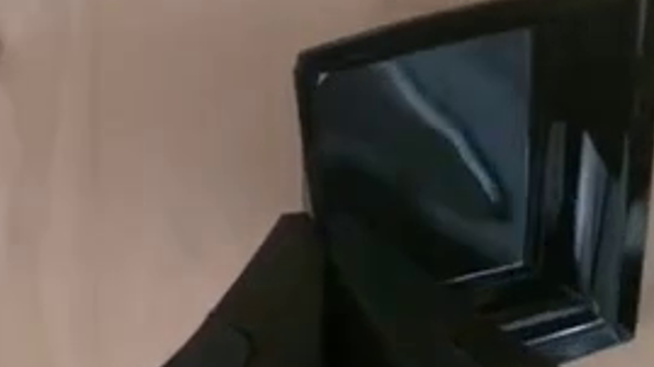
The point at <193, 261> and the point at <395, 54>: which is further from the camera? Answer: the point at <193, 261>
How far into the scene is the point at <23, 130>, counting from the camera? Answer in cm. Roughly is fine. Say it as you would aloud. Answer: thirteen centimetres
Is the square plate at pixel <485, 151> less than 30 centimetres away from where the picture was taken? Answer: yes
